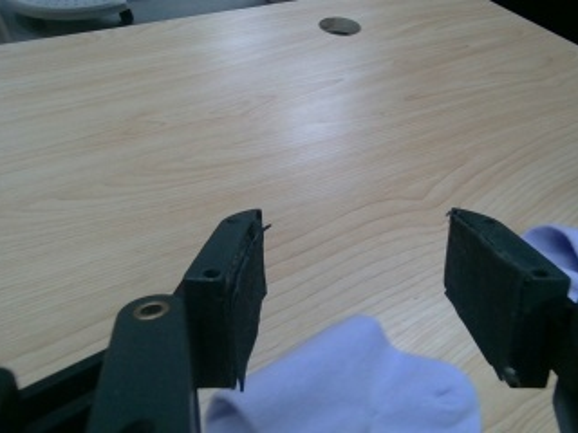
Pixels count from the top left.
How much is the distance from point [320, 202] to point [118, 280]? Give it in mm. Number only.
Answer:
133
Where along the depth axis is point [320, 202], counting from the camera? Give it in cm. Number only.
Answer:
26.9
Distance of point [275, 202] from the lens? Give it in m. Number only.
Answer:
0.268
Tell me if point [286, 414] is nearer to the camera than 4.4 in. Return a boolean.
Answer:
false
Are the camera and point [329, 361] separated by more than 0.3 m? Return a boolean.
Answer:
false
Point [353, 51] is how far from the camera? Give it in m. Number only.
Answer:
0.414
